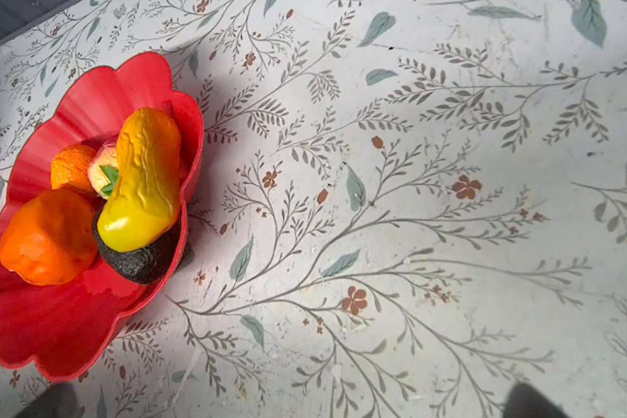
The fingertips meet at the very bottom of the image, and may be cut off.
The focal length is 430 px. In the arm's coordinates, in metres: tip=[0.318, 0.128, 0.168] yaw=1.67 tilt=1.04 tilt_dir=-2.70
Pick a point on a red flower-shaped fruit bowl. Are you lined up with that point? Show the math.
Red flower-shaped fruit bowl: at (53, 325)
Where the gripper would land if lowered straight down: (444, 402)
Offset right in the image ≈ -0.302 m
Offset up in the image ≈ 0.056 m
Image right, in the arm's axes = (cos(yaw), sin(yaw)) = (cos(1.67), sin(1.67)) = (-0.099, 0.995)
Image up, in the arm's axes = (-sin(yaw), cos(yaw)) = (-0.995, -0.099)
Move = offset right × image right + offset up × image up = -0.302 × (-0.099, 0.995) + 0.056 × (-0.995, -0.099) = (-0.026, -0.306) m
Target = tip + move = (0.318, 0.128) + (-0.026, -0.306) = (0.292, -0.178) m
Length of the move = √((-0.026)² + (-0.306)²) = 0.307 m
Lined up (within 0.02 m)? 0.307 ≥ 0.02, so no
